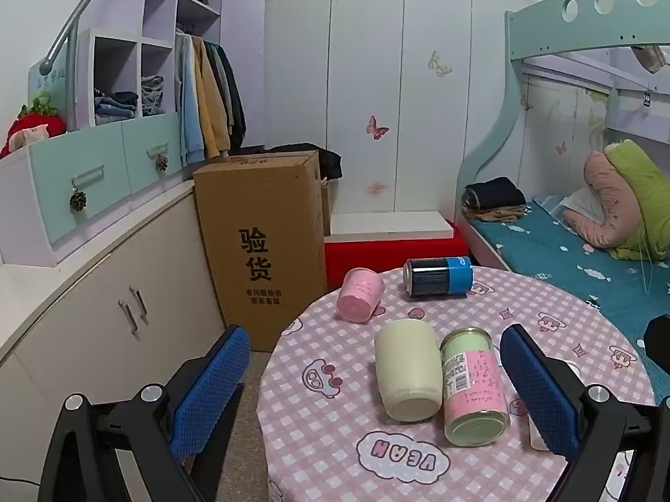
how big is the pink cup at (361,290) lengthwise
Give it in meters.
That's around 0.088 m.
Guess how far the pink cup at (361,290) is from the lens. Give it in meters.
Maybe 0.470 m.
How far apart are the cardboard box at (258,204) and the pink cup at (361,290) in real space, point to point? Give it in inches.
Around 28.6 in.
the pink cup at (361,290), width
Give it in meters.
Maybe 0.062 m.
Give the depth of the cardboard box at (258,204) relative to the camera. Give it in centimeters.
105.3 cm.
